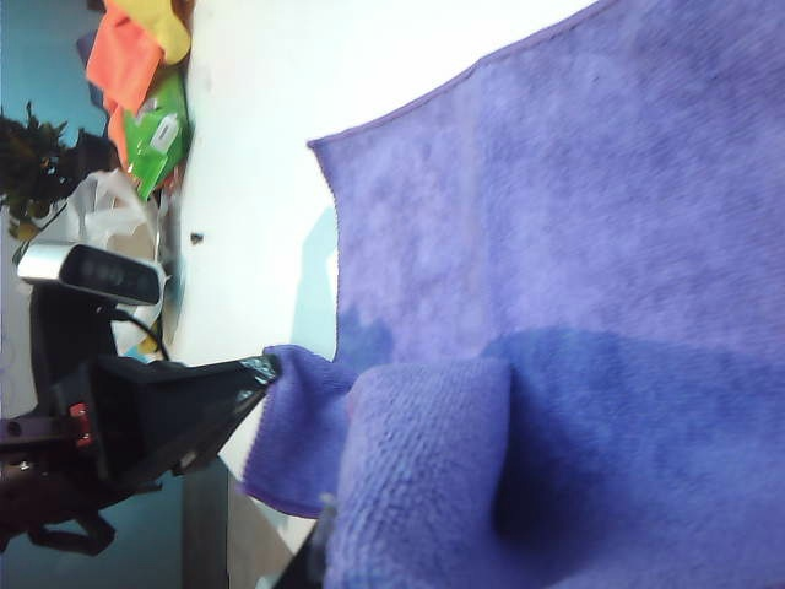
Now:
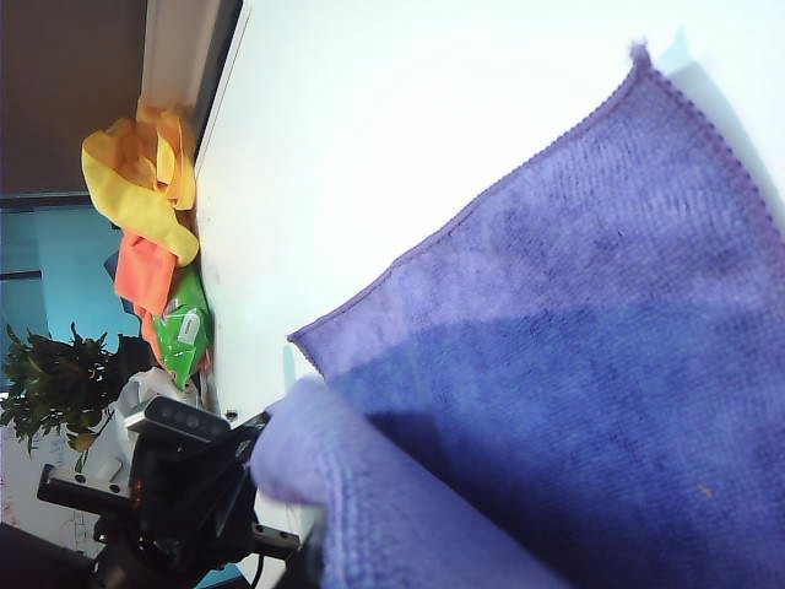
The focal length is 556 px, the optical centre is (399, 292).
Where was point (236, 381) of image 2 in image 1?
[210, 201]
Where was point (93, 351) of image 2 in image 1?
[49, 138]
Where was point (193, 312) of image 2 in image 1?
[172, 117]
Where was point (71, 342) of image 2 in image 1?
[25, 123]
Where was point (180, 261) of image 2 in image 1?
[167, 58]
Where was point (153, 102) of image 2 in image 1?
out of view
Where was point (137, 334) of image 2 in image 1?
[102, 132]
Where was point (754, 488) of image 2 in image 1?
out of view
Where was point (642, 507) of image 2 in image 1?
[744, 350]
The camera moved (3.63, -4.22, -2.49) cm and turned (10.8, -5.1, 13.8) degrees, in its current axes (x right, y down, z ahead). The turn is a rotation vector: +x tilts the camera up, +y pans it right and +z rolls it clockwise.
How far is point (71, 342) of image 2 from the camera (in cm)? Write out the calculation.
Match in image 1: (25, 123)
Lens distortion: small
Without the rotation = (25, 123) rotated by (-10.8, 5.1, -13.8) degrees = (85, 318)
Parallax in y = 318 - 342 = -24 px
Pixels from centre = 318 - 292 = 26 px
Depth = (focal length · move down - pixels from centre · move ahead) / parallax = (556 · (-4.22) - 26 · (-2.49)) / (-24) = (-2346.32 - (-64.74)) / (-24) = -2281.58 / (-24) = 95.1 cm
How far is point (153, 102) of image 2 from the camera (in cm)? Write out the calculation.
Match in image 1: out of view, so can't triangulate
Depth by eye ≈ 74.0 cm
